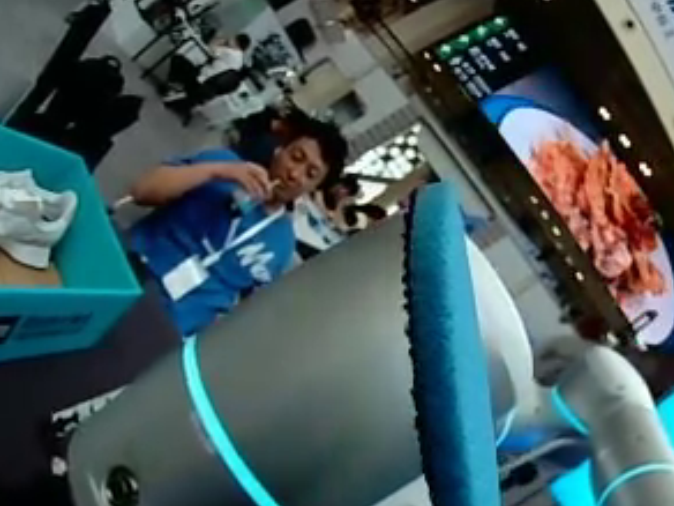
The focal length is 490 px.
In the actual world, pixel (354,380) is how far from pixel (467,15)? 771.1 cm
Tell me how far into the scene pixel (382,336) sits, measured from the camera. 15.0 cm
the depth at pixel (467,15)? 668.5 cm
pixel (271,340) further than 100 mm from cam yes
